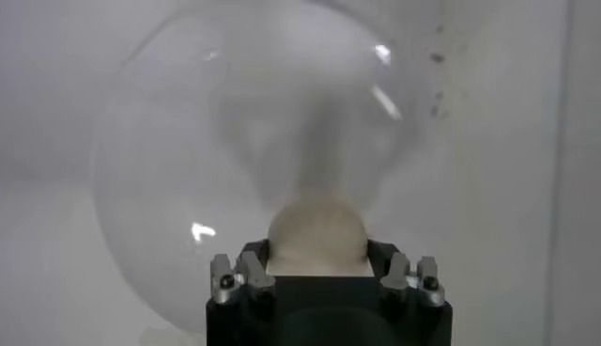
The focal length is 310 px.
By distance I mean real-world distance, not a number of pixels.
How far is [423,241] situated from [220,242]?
20.7cm

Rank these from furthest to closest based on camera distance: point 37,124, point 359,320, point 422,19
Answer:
point 422,19, point 37,124, point 359,320

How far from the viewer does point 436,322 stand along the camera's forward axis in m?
0.14

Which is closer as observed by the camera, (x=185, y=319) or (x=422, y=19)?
(x=185, y=319)

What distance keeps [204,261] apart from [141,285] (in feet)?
0.20

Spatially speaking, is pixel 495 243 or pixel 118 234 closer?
pixel 118 234

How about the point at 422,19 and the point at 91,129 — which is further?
the point at 422,19

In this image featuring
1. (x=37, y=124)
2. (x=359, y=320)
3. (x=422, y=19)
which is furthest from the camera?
(x=422, y=19)

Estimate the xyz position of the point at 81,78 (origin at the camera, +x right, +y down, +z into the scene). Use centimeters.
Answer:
(-20.0, -8.8, 27.7)

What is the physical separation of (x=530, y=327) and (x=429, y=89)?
0.945ft

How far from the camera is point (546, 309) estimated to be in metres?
0.35

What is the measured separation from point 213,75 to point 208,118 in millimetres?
39

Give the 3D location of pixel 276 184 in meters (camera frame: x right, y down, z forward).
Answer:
(-0.026, 0.008, 0.299)

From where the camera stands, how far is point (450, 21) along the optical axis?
32.8 cm

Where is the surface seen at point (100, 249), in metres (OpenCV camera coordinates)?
(-0.186, 0.066, 0.282)

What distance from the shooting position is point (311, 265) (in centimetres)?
22.3

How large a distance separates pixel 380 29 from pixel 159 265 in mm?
316

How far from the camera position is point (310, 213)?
0.23 meters

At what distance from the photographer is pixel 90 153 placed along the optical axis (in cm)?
27.9

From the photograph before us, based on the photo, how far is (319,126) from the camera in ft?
0.99

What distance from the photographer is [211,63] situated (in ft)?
0.92

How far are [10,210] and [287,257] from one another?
0.25 meters

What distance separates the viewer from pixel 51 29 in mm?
273
